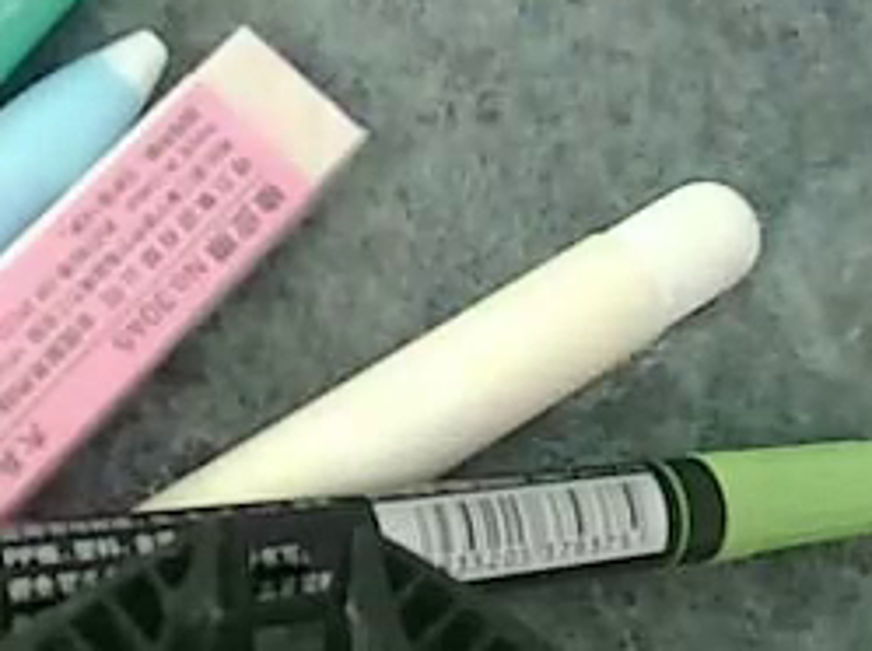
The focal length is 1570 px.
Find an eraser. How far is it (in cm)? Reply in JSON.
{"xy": [75, 330], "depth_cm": 13.8}
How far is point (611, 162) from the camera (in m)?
0.17
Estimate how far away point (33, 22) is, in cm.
14.6
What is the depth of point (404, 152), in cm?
16.2
